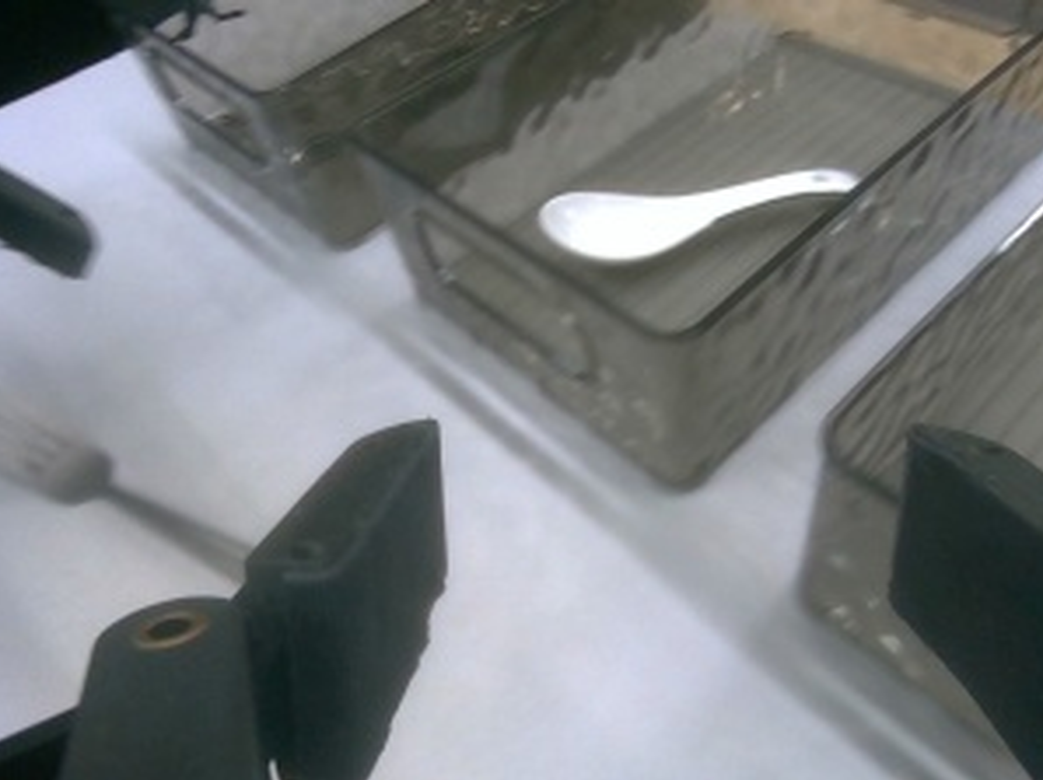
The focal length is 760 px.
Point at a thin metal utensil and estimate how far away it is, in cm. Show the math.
Position in the image: (43, 459)
Opposite edges: (81, 503), (110, 454)
Apparent size = √((110 − 81)² + (503 − 454)²) = 57 px
Actual size ≈ 2.0 cm
Depth = focal length × actual size ÷ apparent size = 760 × 2.0 ÷ 57 = 26.7 cm
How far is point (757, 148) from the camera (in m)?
0.348
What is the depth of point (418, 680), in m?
0.219
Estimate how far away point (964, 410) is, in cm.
25.5
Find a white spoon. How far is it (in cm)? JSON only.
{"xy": [614, 229], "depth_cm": 29.8}
